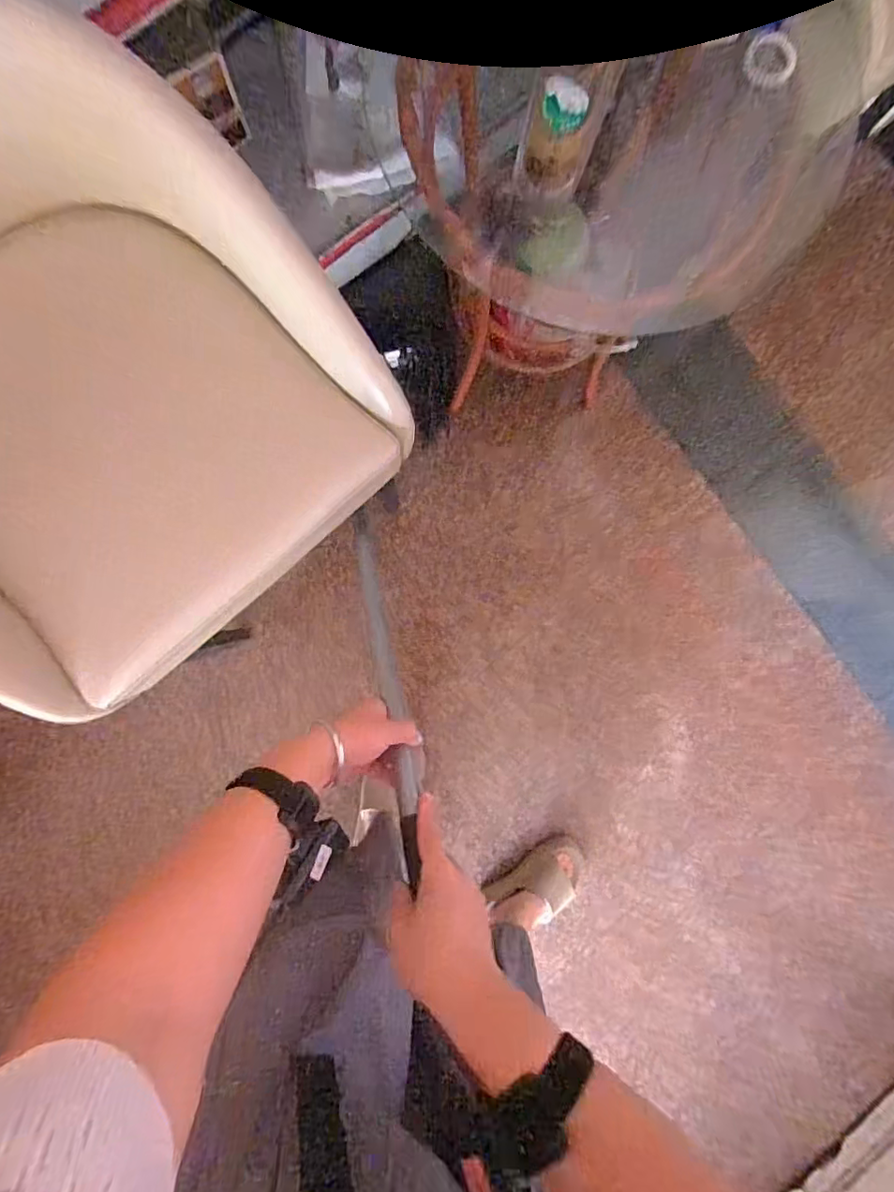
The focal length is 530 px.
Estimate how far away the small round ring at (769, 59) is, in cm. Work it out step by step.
Opposite edges: (766, 29), (766, 91)
Actual size ≈ 6.6 cm
Apparent size = 91 - 29 = 62 px
Distance from the camera = focal length × actual size / apparent size = 530 × 6.6 / 62 = 56.4 cm
